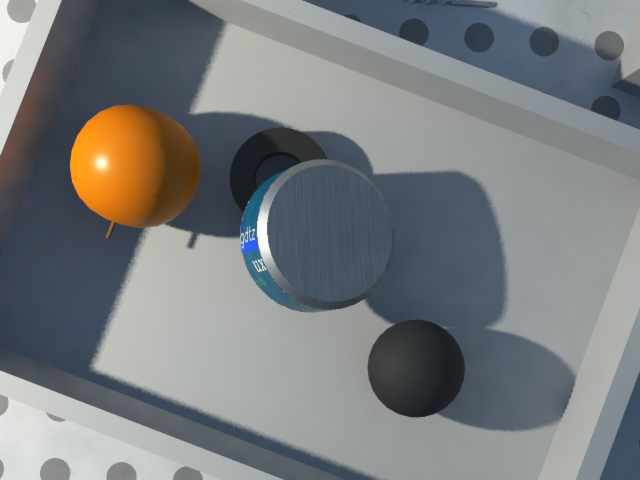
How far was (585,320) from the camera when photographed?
0.654 metres

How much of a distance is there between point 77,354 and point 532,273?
283 mm

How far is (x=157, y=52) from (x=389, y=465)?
11.44 inches

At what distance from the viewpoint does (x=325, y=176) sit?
0.597m

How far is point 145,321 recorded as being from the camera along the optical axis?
65.2cm

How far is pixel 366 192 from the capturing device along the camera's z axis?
60.6 cm

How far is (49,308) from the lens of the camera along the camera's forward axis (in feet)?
2.138

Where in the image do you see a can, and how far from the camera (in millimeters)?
[317,236], 590 millimeters

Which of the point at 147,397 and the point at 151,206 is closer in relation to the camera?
the point at 151,206

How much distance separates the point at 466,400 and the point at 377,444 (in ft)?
0.199

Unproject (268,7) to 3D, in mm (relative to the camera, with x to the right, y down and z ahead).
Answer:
(-28, -128, 586)

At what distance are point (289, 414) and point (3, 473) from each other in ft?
0.585

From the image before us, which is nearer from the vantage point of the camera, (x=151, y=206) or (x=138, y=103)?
(x=151, y=206)

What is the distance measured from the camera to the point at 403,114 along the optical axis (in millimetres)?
658

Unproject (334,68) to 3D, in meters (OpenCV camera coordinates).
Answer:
(0.009, -0.106, 0.658)

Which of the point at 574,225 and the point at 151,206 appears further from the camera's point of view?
the point at 574,225

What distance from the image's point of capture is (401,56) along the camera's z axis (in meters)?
0.586

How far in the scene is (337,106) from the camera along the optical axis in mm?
657
